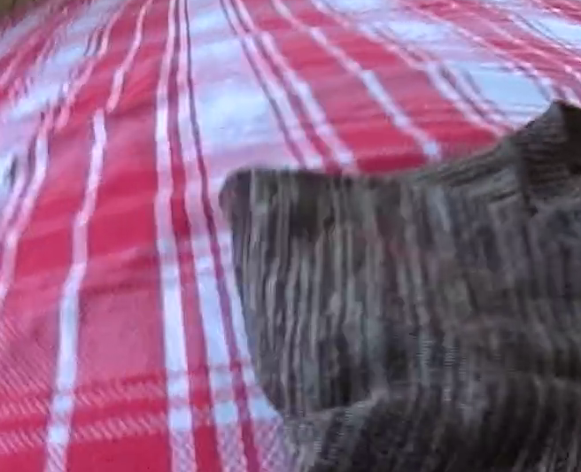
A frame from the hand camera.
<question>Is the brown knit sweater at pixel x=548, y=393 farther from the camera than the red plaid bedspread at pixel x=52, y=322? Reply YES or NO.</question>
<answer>NO.</answer>
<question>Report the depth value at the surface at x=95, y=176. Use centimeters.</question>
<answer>28 centimeters.</answer>
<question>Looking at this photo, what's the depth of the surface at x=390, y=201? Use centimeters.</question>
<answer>20 centimeters.</answer>
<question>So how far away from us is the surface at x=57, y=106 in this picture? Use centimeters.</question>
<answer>40 centimeters.</answer>
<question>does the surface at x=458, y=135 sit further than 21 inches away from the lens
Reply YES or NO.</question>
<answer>NO.</answer>
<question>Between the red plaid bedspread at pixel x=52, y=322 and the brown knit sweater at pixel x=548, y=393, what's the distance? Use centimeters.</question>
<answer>17 centimeters.</answer>
